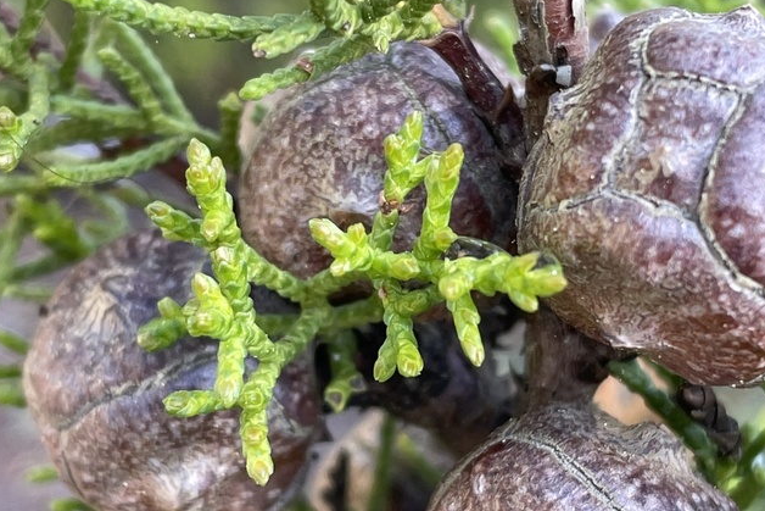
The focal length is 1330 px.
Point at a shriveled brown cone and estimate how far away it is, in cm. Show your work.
Position in the image: (709, 193)
Opposite edges: (694, 14), (732, 384)
Size in the image = sqrt((732 - 694)^2 + (384 - 14)^2) = 372 px
True size ≈ 2.3 cm
Distance from the camera = focal length * true size / size in the image = 1330 * 2.3 / 372 = 8.2 cm
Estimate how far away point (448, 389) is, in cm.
11.9
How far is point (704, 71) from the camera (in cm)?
8.3
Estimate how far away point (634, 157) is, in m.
0.083
